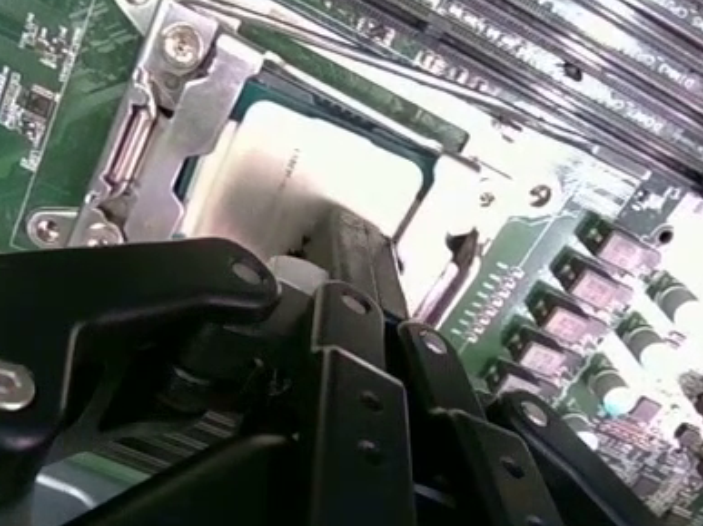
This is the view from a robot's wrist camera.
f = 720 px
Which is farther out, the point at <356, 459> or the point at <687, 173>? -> the point at <687, 173>
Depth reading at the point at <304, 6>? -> 14.1 centimetres
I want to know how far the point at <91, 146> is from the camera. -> 15.0 centimetres
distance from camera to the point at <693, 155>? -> 15.9 centimetres
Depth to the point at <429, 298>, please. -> 16.2 centimetres
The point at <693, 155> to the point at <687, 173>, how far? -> 0.4 centimetres
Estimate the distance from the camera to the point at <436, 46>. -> 14.6 centimetres
